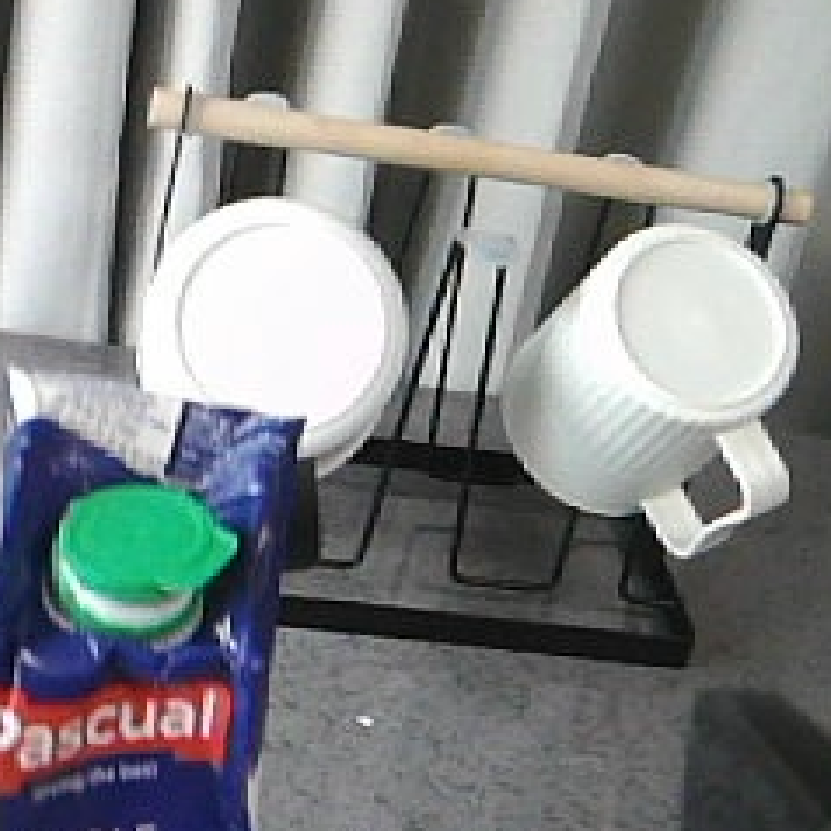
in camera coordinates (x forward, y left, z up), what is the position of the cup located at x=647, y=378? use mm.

(576, -92, 5)

